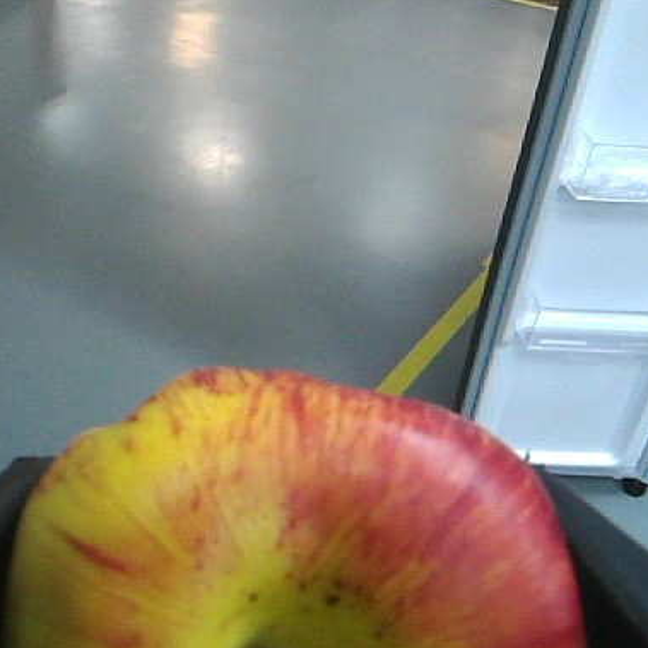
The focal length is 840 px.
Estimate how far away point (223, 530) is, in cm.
8.5
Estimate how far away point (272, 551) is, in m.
0.085
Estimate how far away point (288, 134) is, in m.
2.860
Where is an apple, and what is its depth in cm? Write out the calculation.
Pixel: (279, 559)
Endpoints: (12, 559), (568, 559)
Apparent size = 568 - 12 = 556 px
True size: about 5.8 cm
Depth = focal length * true size / apparent size = 840 * 5.8 / 556 = 8.8 cm
